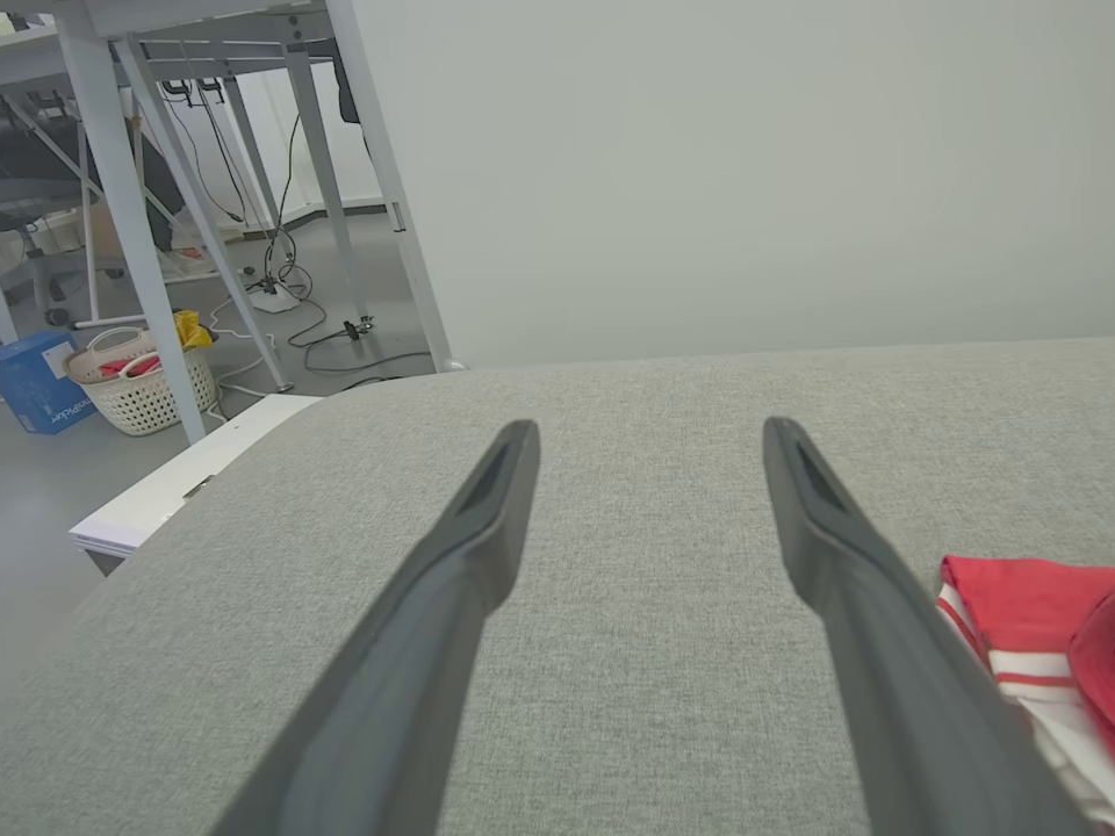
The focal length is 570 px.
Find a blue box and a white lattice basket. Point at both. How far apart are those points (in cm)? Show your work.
Blue box: pixel (35, 376), depth ≈ 127.0 cm
White lattice basket: pixel (134, 389), depth ≈ 118.7 cm
Gap across the image ≈ 33.3 cm
Depth gap = 127.0 − 118.7 = 8.3 cm
Straight-line distance = √(gap across the image² + depth gap²) = √(33.3² + 8.3²) = 34.3 cm
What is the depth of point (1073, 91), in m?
0.510
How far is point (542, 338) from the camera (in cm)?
73.8
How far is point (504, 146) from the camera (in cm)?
61.7
